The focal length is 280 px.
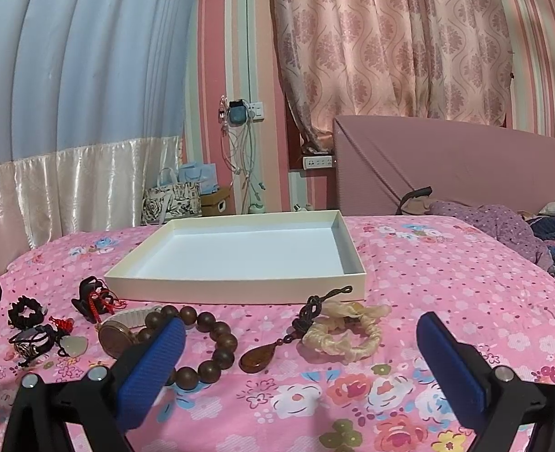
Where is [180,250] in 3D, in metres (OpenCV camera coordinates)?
(-0.168, 0.041, 0.464)

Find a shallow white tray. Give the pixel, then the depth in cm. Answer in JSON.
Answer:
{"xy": [235, 286], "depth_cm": 29.5}

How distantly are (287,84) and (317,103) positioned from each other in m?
0.171

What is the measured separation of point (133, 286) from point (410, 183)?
1262mm

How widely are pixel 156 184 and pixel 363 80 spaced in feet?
3.556

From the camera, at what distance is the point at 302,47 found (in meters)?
1.147

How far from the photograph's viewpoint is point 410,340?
21.8cm

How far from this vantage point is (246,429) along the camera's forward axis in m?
0.151

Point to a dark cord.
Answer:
[260, 359]

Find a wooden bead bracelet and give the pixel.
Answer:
(208, 334)

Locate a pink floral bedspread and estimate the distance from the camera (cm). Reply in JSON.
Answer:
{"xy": [458, 279], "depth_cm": 29.0}

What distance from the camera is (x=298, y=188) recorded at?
1409 millimetres

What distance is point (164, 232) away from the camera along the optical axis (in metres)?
0.503

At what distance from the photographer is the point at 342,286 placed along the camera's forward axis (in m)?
0.287

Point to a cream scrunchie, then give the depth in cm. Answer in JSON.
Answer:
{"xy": [347, 334], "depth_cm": 24.0}

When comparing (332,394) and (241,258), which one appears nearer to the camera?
(332,394)

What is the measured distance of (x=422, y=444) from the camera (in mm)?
117

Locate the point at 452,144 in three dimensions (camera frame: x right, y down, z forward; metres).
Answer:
(0.892, -0.426, 1.200)

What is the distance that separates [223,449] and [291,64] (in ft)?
4.423

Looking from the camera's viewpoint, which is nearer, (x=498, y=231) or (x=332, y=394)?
(x=332, y=394)

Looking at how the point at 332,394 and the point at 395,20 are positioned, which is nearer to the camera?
the point at 332,394

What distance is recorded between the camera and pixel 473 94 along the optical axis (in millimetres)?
1149
